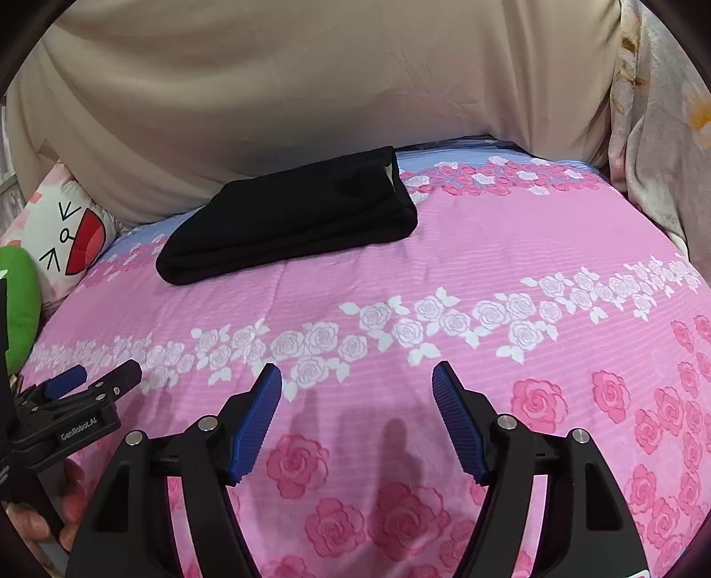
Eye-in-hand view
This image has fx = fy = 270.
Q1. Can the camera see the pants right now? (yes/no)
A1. yes

